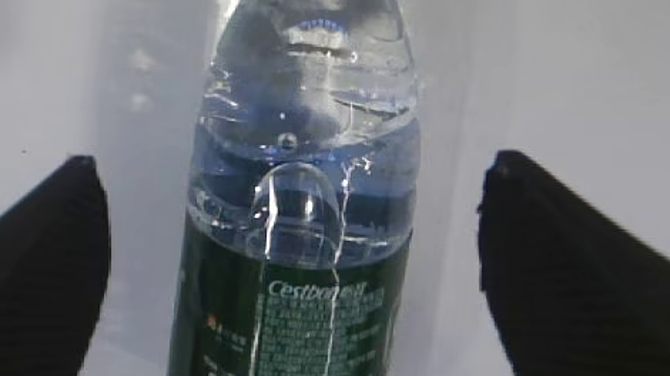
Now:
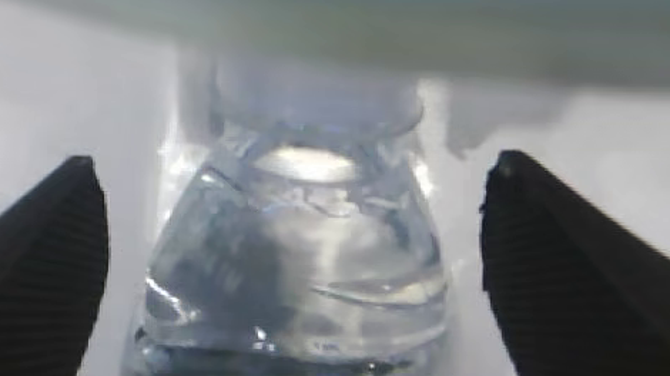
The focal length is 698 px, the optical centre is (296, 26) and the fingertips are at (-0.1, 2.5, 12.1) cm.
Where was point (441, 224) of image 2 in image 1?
[407, 25]
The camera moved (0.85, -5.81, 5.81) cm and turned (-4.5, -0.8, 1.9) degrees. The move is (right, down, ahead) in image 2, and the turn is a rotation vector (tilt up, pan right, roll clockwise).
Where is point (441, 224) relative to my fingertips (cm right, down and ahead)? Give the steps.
Same point in image 1: (407, 25)
Lens distortion: small
Without the rotation = (407, 25) rotated by (4.5, 0.8, -1.9) degrees = (416, -34)
Shift in y = -34 − 224 = -258 px
Pixels from centre = -34 − 26 = -60 px
Depth = (focal length × move down − pixels from centre × move ahead) / shift = (698 × (-5.81) − (-60) × 5.81) / (-258) = (-4055.38 − (-348.6)) / (-258) = -3706.78 / (-258) = 14.4 cm
Right of the camera = (x − centre x) × depth / focal length = (441 − 296) × 14.4 / 698 = 3.0 cm
Down from the camera = (y − centre y) × depth / focal length = (224 − 26) × 14.4 / 698 = 4.1 cm
From the fingertips = (right, down, depth) − fingertips = (3.0, 4.1, 14.4) − (-0.1, 2.5, 12.1) = (3.1, 1.6, 2.3) cm
Is that point where the fingertips would close? no
